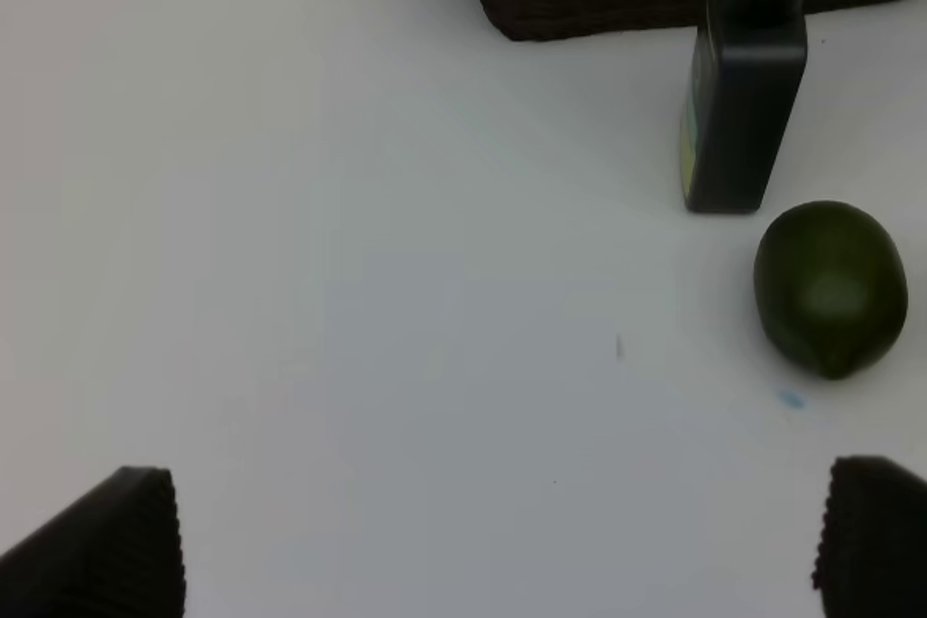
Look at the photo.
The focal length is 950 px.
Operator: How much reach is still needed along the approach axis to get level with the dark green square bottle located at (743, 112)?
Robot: Still 27.8 cm.
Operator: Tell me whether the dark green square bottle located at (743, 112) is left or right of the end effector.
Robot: The answer is right.
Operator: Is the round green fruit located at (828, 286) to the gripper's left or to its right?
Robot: right
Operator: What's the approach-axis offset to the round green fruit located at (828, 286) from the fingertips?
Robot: 23.2 cm.
